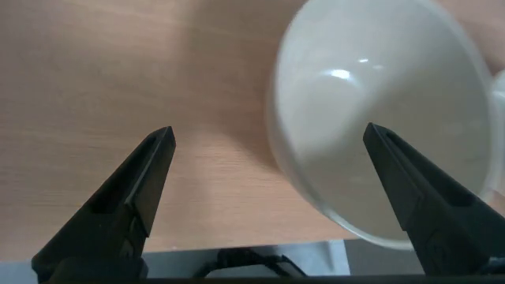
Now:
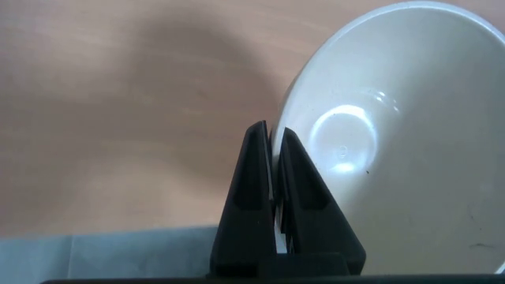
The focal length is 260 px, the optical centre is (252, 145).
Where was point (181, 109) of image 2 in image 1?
[205, 98]
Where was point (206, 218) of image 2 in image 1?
[232, 236]
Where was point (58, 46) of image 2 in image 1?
[54, 13]
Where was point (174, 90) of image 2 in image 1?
[198, 73]
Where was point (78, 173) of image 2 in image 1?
[81, 179]
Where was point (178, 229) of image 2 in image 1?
[199, 248]
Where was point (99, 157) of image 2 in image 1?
[106, 159]
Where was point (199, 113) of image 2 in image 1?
[227, 103]
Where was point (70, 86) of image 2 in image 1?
[70, 67]
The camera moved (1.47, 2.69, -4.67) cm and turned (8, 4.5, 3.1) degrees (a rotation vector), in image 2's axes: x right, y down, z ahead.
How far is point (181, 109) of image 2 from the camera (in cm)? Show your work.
Match in image 1: (205, 98)
Lens distortion: small
Corrected for the turn = (205, 98) rotated by (-8, -4.5, -3.1) degrees = (183, 137)
Shift in y = 137 - 109 = 28 px
Pixels from centre = 137 - 145 = -8 px
Depth = (focal length × move down - pixels from centre × move ahead) / shift = (260 × 2.69 - (-8) × (-4.67)) / 28 = (699.4 - 37.36) / 28 = 662.04 / 28 = 23.6 cm
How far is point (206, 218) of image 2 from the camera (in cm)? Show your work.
Match in image 1: (232, 236)
Lens distortion: small
Corrected for the turn = (232, 236) rotated by (-8, -4.5, -3.1) degrees = (216, 282)
Shift in y = 282 - 218 = 64 px
Pixels from centre = 282 - 145 = 137 px
Depth = (focal length × move down - pixels from centre × move ahead) / shift = (260 × 2.69 - 137 × (-4.67)) / 64 = (699.4 - (-639.79)) / 64 = 1339.19 / 64 = 20.9 cm
